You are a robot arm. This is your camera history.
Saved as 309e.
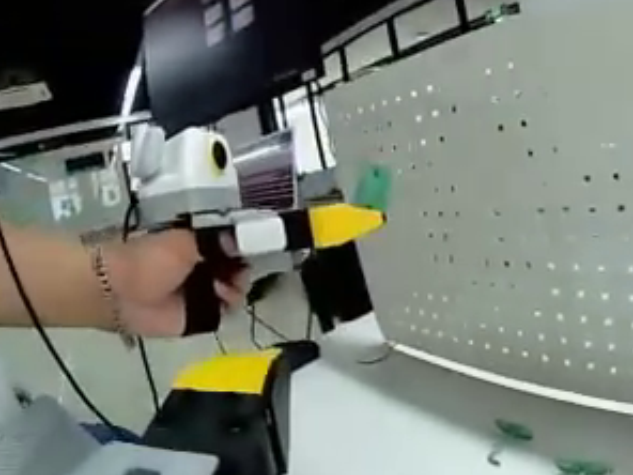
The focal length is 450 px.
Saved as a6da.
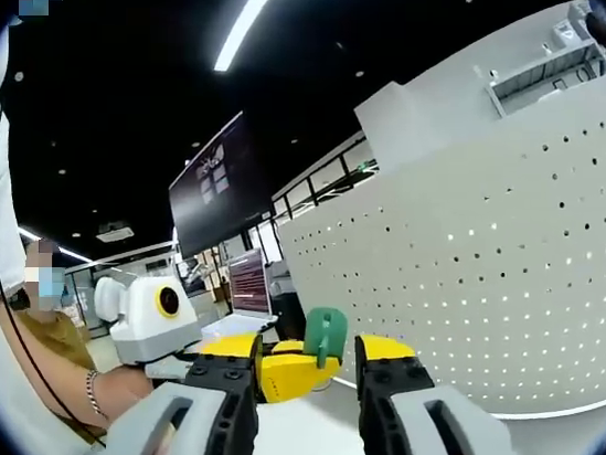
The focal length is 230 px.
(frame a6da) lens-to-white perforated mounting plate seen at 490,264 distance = 18 cm.
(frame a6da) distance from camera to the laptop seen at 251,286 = 83 cm.
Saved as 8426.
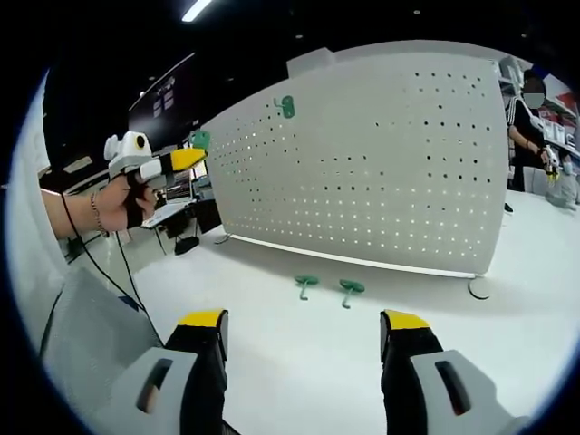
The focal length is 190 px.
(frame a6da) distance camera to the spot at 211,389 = 6 cm.
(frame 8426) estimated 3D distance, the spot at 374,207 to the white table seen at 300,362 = 26 cm.
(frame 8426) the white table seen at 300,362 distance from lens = 19 cm.
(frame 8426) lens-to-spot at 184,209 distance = 71 cm.
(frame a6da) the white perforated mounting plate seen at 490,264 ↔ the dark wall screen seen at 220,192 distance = 74 cm.
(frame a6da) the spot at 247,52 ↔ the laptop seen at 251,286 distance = 213 cm.
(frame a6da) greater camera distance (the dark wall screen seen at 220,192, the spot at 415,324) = The dark wall screen seen at 220,192.
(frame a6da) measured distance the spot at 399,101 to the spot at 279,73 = 145 cm.
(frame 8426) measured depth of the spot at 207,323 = 8 cm.
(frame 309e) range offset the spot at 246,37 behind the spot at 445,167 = 37 cm.
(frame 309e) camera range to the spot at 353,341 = 72 cm.
